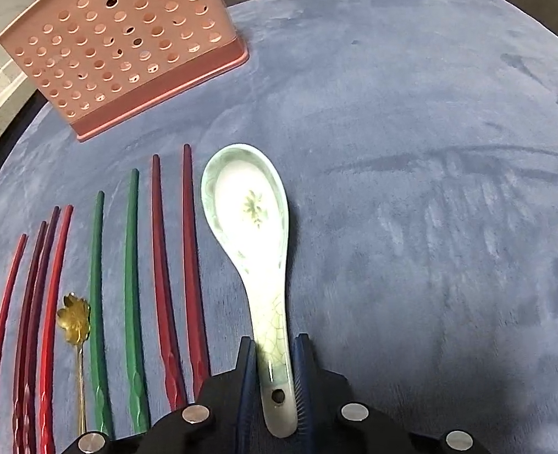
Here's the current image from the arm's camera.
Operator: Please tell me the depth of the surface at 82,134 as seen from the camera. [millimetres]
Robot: 290
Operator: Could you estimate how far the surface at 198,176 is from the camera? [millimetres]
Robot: 197
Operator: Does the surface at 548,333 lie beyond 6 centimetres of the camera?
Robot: Yes.
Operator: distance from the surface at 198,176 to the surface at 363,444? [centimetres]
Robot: 17.0
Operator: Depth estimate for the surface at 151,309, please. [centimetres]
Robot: 15.4
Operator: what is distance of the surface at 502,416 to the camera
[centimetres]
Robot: 8.4
